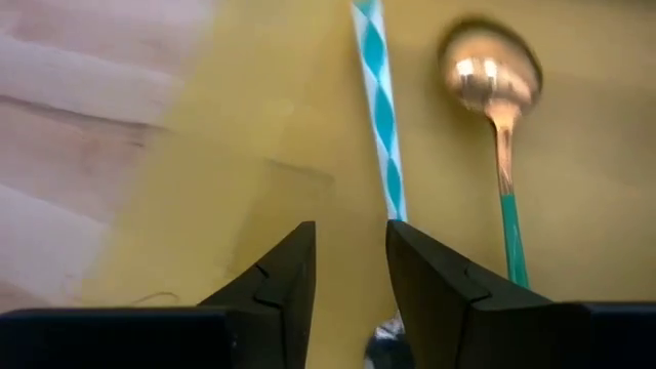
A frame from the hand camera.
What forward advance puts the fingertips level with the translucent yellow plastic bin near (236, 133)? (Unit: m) About 0.075 metres
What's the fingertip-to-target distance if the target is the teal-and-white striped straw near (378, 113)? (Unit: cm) About 7.1 centimetres
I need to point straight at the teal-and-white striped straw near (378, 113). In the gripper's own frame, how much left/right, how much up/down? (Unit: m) Right 0.014 metres / up 0.031 metres
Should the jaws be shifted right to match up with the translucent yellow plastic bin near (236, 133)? Nope
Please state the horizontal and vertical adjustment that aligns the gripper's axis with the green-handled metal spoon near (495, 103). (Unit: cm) Right 6.2 centimetres / up 3.8 centimetres
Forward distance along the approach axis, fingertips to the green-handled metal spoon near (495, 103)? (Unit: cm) About 4.9 centimetres
